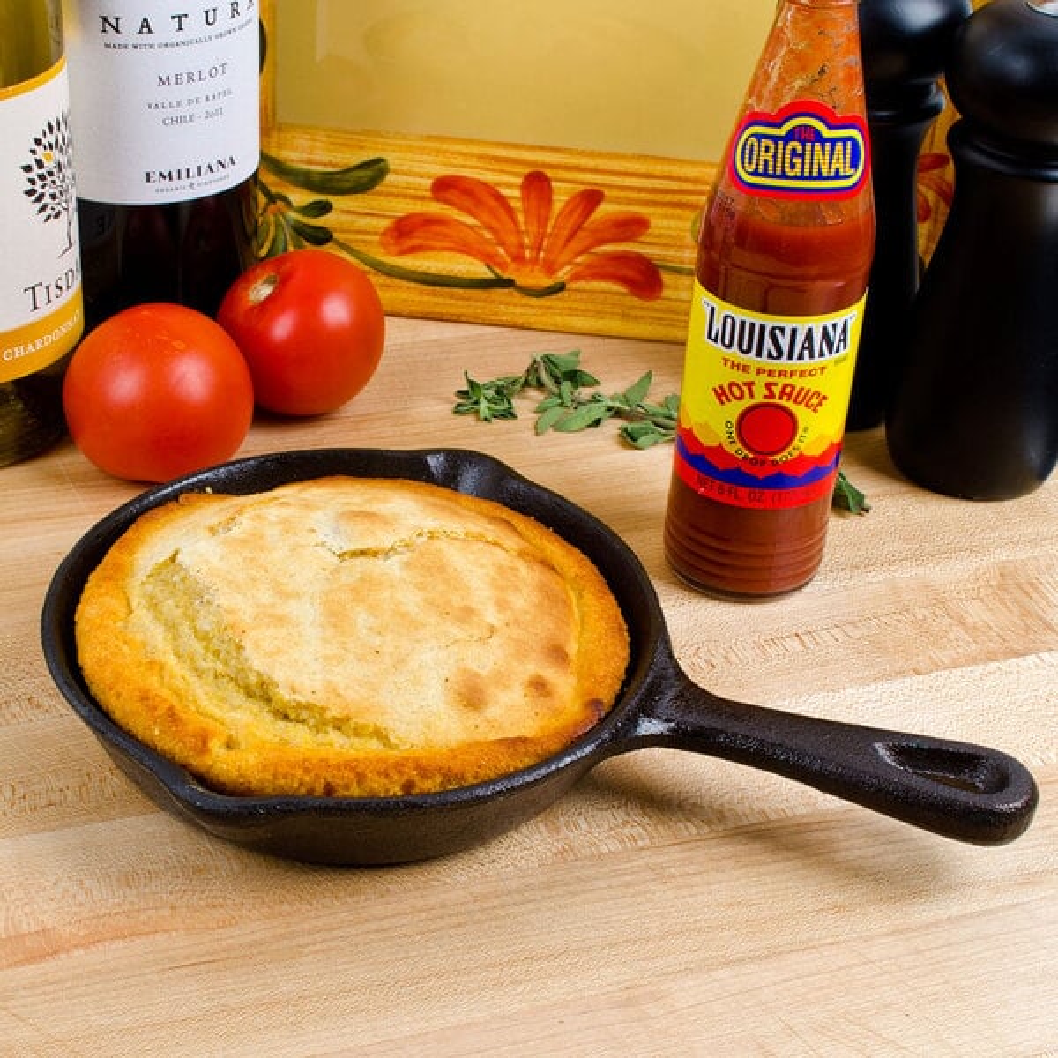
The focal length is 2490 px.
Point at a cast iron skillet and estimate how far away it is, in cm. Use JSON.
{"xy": [521, 796], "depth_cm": 64.1}
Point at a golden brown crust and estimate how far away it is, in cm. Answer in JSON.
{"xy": [351, 635], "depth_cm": 67.9}
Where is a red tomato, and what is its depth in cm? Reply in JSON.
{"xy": [157, 394], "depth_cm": 79.4}
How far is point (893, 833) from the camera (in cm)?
68.9
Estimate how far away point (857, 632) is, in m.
0.77
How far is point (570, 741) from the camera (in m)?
0.66
